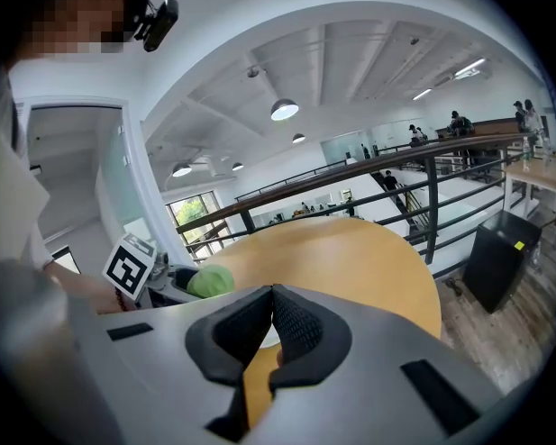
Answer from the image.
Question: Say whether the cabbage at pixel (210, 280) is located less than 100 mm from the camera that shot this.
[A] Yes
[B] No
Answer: [B]

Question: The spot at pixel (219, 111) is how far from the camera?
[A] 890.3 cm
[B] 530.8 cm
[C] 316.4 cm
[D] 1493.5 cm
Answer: [C]

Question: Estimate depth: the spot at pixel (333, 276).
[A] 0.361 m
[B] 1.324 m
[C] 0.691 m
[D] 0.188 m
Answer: [A]

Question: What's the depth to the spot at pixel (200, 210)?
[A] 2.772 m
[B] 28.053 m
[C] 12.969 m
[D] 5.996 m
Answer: [D]

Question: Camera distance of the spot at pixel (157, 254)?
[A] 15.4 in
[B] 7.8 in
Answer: [B]

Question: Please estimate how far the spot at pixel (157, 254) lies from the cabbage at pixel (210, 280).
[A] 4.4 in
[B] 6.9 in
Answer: [A]

